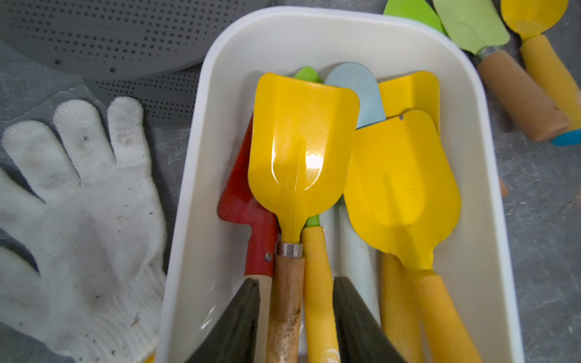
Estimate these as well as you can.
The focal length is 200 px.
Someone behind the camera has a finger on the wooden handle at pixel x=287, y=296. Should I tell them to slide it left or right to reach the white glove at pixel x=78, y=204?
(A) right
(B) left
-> (B)
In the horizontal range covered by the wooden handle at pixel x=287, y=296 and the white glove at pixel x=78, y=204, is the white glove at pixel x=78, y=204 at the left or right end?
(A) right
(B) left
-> (B)
